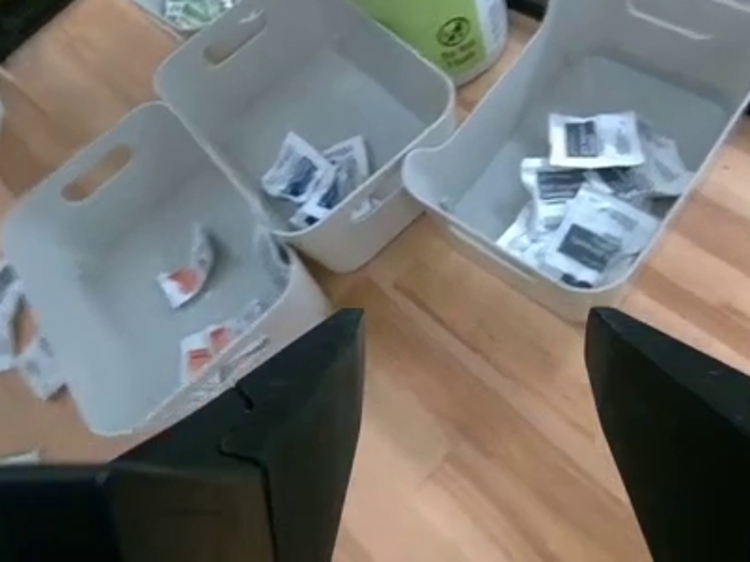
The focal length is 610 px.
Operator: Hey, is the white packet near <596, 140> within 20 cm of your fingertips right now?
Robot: No
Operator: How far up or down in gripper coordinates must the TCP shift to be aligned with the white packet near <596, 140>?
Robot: Down: 3.0 cm
